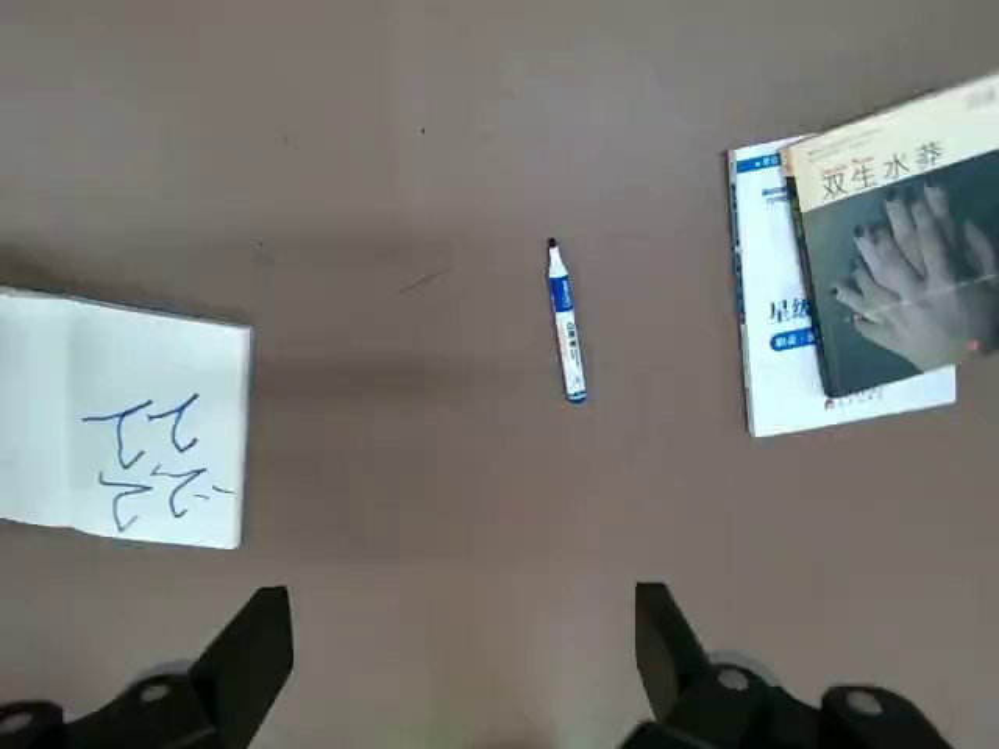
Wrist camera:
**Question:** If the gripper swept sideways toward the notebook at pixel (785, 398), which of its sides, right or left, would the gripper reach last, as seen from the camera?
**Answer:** right

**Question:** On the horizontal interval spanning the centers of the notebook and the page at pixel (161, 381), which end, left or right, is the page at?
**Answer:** left

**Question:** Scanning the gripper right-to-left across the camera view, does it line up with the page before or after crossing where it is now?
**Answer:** after

